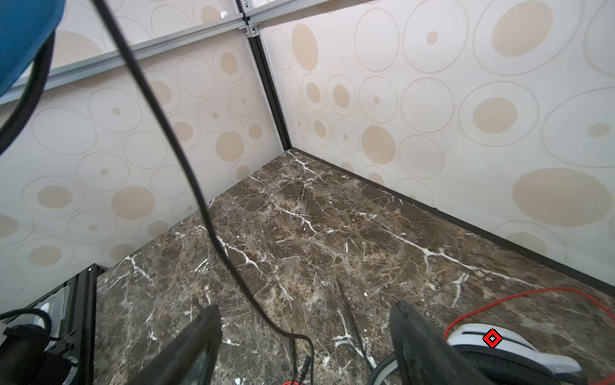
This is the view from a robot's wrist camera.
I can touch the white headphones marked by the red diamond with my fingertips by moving 21.0 cm to the right, 16.1 cm down and 8.1 cm forward.
